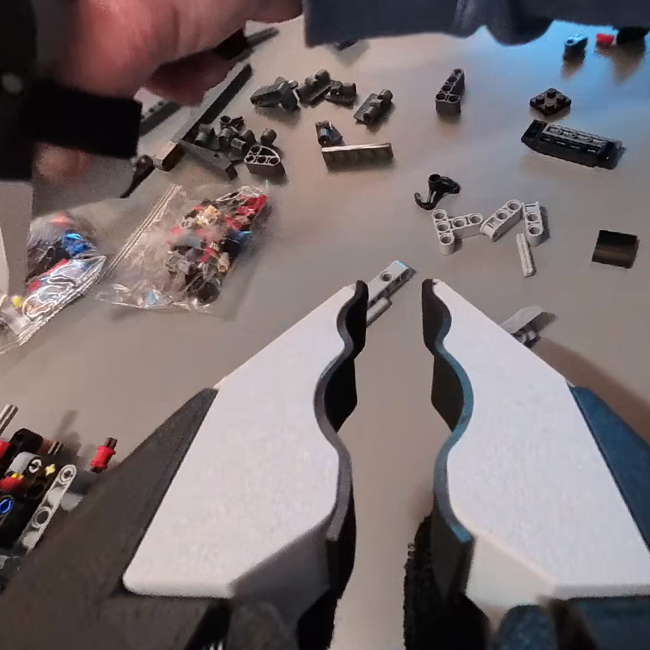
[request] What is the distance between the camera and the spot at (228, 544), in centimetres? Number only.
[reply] 6.9
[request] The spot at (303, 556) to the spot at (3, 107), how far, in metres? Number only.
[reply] 0.185
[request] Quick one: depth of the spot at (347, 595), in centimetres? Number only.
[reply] 17.9
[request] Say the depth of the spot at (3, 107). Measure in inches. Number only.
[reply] 7.4
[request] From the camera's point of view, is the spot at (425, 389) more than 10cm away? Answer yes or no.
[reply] Yes
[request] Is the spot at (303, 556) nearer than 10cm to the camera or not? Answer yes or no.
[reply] Yes
